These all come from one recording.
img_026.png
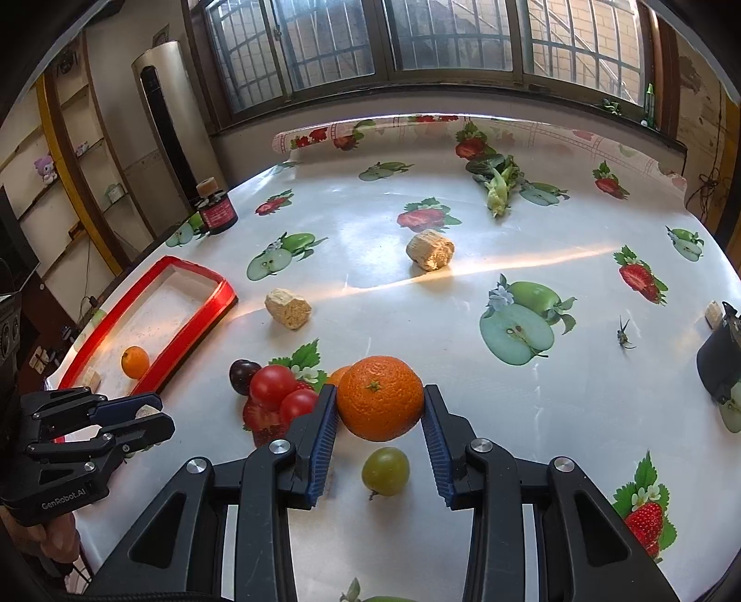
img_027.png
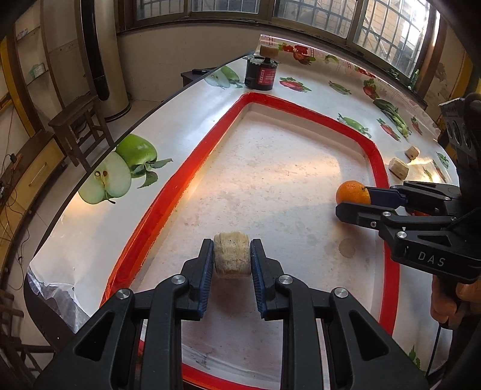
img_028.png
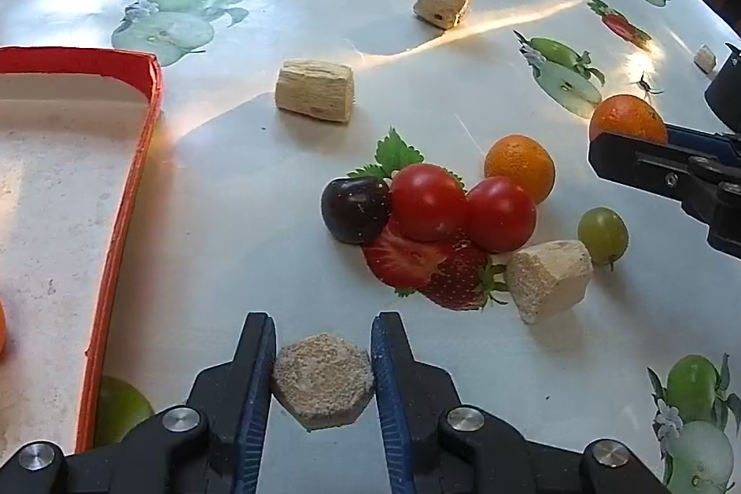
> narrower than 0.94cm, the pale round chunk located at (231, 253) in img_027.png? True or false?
False.
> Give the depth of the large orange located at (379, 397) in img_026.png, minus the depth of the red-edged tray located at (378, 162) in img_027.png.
-8.5cm.
